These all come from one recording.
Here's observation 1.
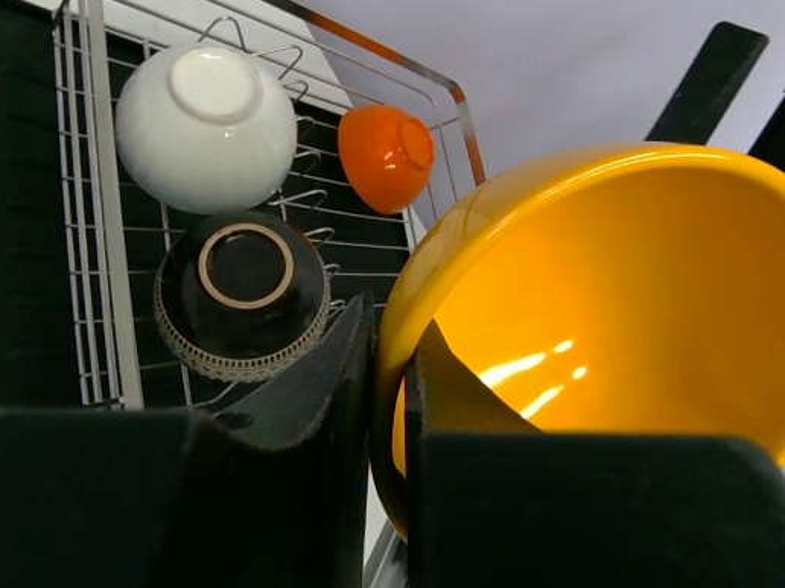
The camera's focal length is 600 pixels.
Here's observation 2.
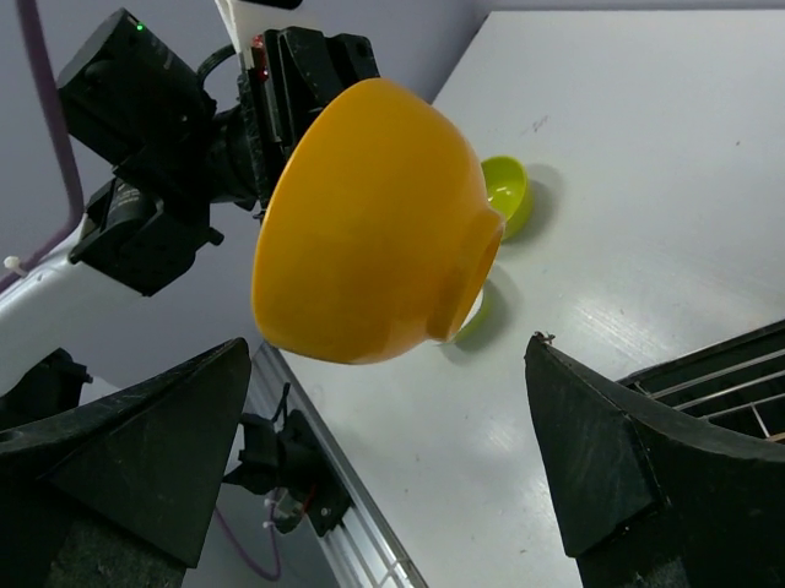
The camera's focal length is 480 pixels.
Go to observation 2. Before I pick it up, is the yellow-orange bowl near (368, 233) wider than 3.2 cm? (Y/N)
Y
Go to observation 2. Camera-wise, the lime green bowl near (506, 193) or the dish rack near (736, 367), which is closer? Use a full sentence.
From the camera's viewpoint, the closer of the lime green bowl near (506, 193) and the dish rack near (736, 367) is the dish rack.
